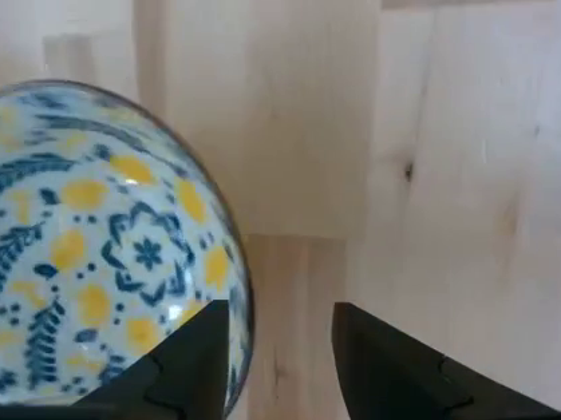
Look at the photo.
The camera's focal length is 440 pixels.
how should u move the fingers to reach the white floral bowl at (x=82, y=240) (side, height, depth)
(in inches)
left: 2.8 / up: 0.0 / forward: 2.2

